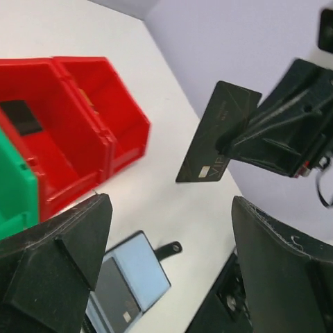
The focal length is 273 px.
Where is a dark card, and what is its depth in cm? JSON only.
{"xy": [20, 116], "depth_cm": 36.2}
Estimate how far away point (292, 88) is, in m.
0.240
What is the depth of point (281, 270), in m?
0.074
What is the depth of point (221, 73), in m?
0.811
